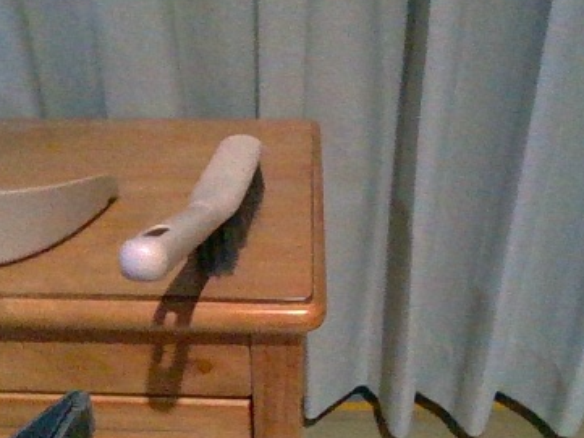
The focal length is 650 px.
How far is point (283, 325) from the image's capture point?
0.444 metres

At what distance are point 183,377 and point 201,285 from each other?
80mm

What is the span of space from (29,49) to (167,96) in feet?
0.559

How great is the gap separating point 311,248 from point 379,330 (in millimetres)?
519

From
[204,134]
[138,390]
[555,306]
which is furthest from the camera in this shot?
[555,306]

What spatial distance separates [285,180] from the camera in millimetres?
633

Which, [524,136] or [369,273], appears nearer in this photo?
[524,136]

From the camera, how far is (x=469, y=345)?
36.78 inches

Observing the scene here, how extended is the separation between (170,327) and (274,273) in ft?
0.279

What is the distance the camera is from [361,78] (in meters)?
0.803

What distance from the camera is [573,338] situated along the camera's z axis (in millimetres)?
929

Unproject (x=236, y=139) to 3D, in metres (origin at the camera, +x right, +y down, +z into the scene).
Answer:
(-0.050, -0.071, 0.594)

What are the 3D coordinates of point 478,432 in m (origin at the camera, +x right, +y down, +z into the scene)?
(0.283, 0.325, 0.954)

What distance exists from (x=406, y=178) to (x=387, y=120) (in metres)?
0.080

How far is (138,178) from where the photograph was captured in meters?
0.635

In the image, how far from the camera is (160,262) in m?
0.327

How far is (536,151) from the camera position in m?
0.765

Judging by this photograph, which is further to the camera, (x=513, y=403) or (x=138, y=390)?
(x=513, y=403)

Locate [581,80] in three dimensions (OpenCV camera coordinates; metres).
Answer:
(0.345, -0.165, 0.777)

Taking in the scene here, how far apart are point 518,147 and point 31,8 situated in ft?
1.982

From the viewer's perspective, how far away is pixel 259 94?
815 mm

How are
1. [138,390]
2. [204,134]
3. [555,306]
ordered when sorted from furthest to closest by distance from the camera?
[555,306], [204,134], [138,390]

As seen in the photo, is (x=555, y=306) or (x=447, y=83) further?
(x=555, y=306)
